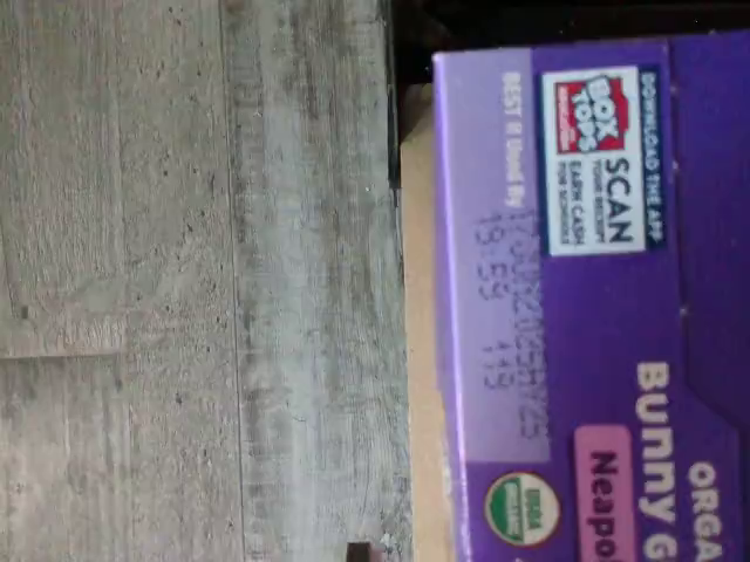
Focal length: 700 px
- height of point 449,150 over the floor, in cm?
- 27.4 cm
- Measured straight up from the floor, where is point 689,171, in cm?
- 27.7 cm
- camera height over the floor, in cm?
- 37.1 cm
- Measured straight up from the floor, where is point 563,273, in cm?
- 27.6 cm
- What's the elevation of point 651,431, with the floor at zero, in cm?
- 27.6 cm
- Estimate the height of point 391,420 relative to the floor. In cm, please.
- 0.0 cm
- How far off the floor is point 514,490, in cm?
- 27.4 cm
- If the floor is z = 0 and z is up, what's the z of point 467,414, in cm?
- 27.4 cm
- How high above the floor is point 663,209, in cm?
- 27.7 cm
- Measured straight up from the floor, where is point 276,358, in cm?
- 0.0 cm
